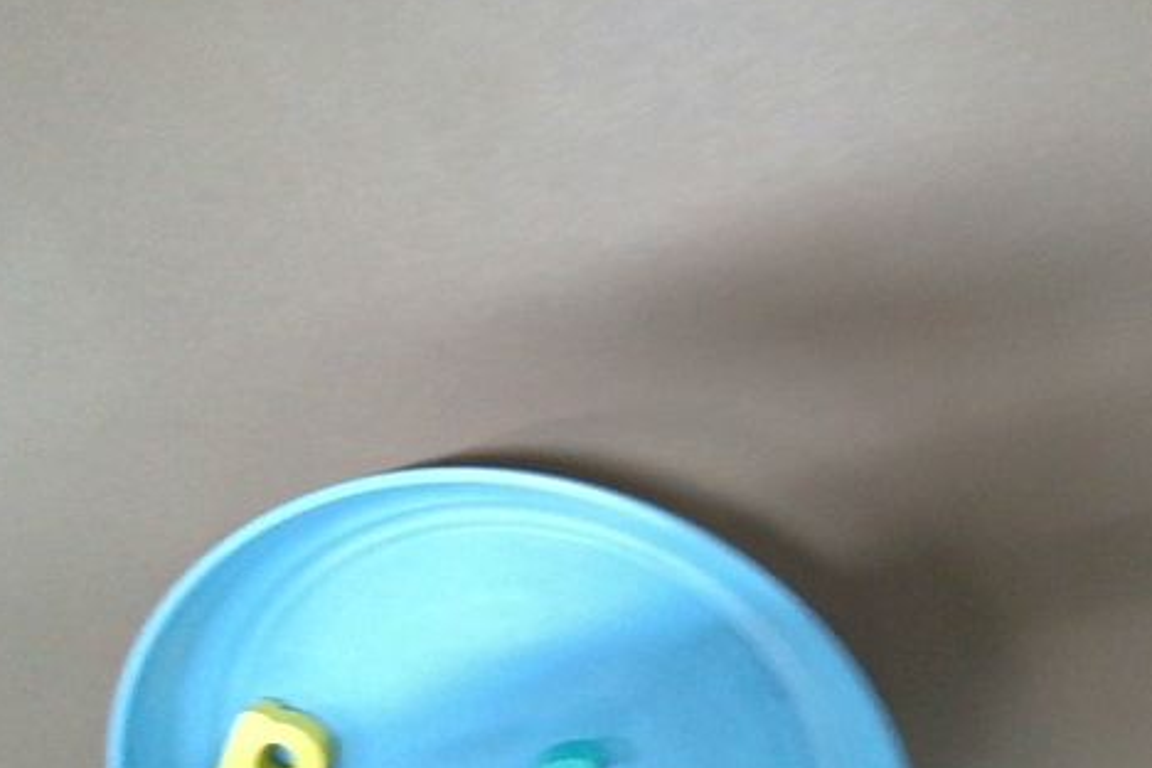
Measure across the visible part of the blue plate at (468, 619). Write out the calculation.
Physical size ≈ 17.7 cm
Edge pixels: (115, 719), (875, 701)
Apparent size = √((875 - 115)² + (719 - 701)²) = 760 px
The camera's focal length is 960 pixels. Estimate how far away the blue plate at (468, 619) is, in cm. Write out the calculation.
Distance from the camera = focal length × physical size / apparent size = 960 × 17.7 / 760 = 22.4 cm
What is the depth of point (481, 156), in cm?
20.2
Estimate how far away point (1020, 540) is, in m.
0.22
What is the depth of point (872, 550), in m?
0.22
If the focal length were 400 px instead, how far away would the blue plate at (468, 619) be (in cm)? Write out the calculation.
Distance from the camera = focal length × physical size / apparent size = 400 × 17.7 / 760 = 9.3 cm
